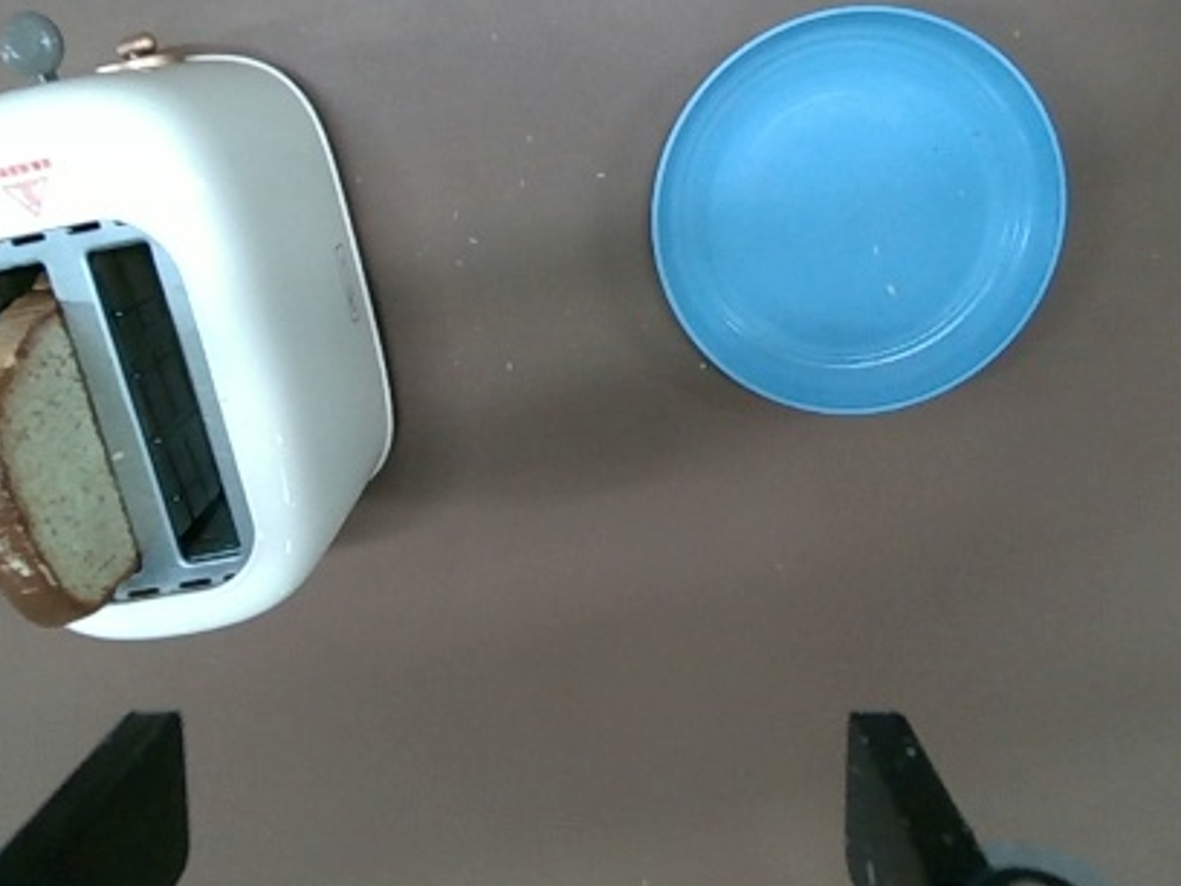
Question: What's the blue plate @ (858, 209)'s width?
A. 19.8 cm
B. 10.0 cm
C. 39.1 cm
D. 77.1 cm
Answer: A

Question: Need the farther of the blue plate @ (858, 209) and the white toaster @ (279, 244) from the camera.
A. the blue plate
B. the white toaster
Answer: A

